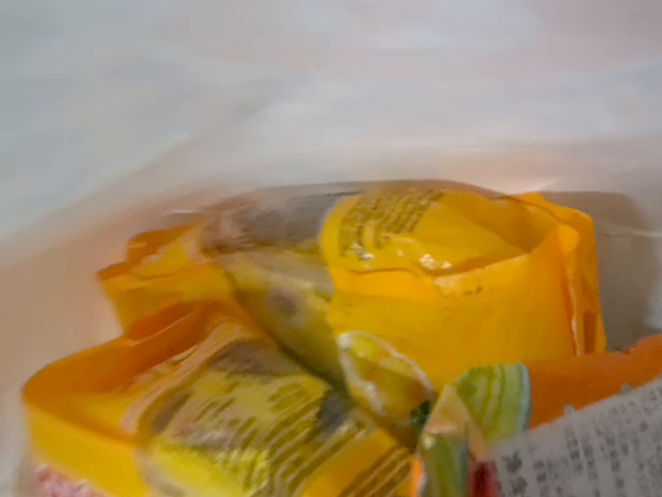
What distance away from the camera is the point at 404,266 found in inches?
6.78

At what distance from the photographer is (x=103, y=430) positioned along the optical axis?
0.217 meters

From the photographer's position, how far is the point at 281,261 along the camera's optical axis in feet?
0.664

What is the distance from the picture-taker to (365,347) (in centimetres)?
18.6

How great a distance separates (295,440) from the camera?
185mm

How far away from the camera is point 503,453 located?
82 millimetres

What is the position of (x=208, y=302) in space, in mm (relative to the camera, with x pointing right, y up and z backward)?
(-37, -15, -231)

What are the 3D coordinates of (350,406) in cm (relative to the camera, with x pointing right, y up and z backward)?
(0.7, -4.0, -18.8)

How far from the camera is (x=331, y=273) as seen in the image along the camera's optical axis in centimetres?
18.9

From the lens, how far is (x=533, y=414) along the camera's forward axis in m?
0.086

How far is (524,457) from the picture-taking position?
82 millimetres
